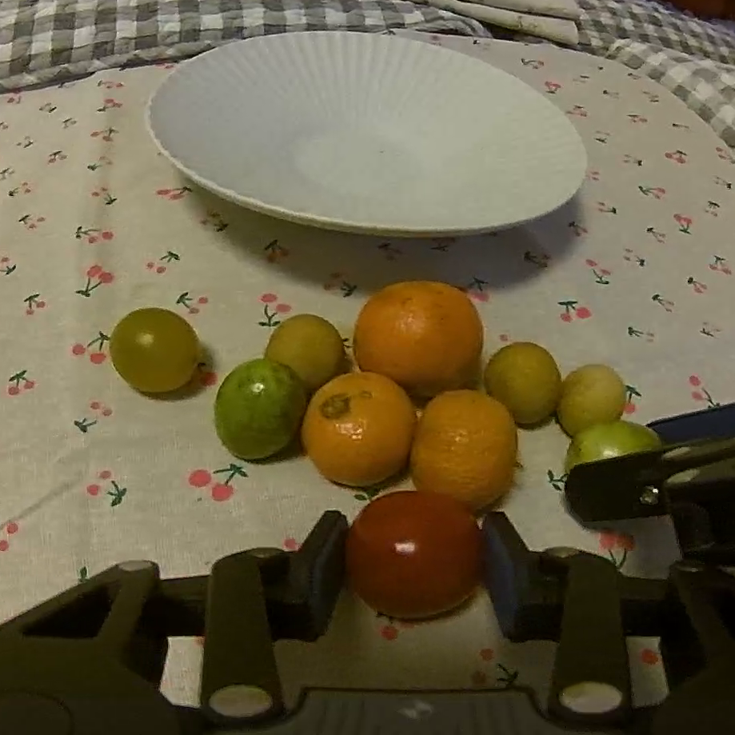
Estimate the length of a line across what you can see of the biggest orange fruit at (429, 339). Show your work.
True span ≈ 4.2 cm
Edges: (354, 329), (481, 347)
Span in pixels = sqrt((481 - 354)^2 + (347 - 329)^2) = 128 px
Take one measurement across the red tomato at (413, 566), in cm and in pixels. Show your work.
True span ≈ 3.2 cm
Edges: (413, 491), (413, 618)
Span in pixels = 618 - 491 = 127 px
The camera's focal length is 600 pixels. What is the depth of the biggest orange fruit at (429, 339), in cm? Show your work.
Depth = focal length * true span / span in pixels = 600 * 4.2 / 128 = 19.7 cm
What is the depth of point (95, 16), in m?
0.32
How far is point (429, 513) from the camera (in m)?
0.14
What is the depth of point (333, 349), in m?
0.19
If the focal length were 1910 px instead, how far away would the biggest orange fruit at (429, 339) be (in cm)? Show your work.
Depth = focal length * true span / span in pixels = 1910 * 4.2 / 128 = 62.7 cm
